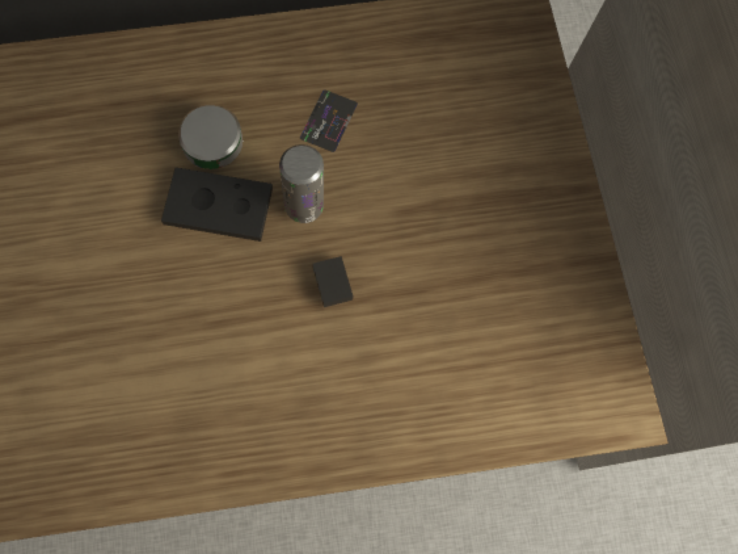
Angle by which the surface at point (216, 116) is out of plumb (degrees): 90°
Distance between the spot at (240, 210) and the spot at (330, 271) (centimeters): 15 cm
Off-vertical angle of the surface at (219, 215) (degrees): 90°
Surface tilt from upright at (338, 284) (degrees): 90°
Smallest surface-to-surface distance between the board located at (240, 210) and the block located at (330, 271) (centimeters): 8 cm
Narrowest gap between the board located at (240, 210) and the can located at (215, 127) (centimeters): 1 cm
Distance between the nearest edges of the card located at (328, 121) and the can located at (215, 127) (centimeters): 8 cm
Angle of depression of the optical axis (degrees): 72°
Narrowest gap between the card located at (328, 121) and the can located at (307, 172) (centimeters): 6 cm
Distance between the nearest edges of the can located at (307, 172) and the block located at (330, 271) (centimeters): 6 cm
